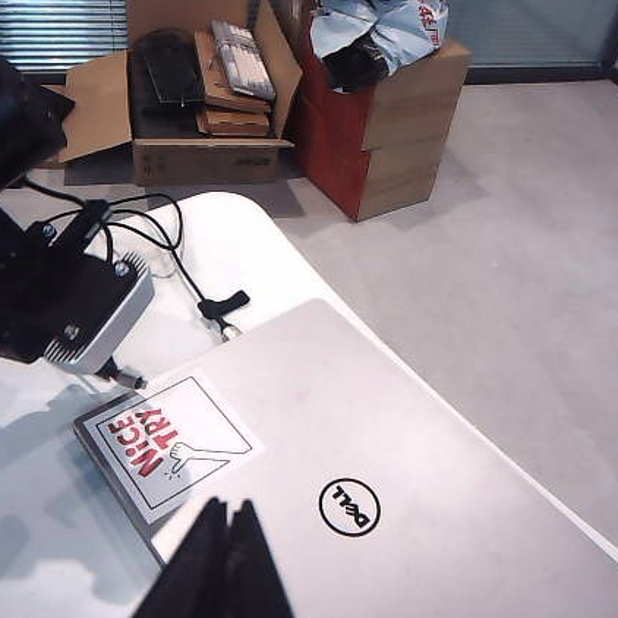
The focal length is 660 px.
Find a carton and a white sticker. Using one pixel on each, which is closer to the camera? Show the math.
Carton: pixel (100, 125), depth ≈ 189.5 cm
White sticker: pixel (175, 438), depth ≈ 45.5 cm
Depths: 45.5 < 189.5
Closer to the camera: white sticker
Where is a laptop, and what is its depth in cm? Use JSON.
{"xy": [396, 516], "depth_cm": 43.0}
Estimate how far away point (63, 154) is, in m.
1.867
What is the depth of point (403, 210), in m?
1.947
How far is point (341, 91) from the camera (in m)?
1.591
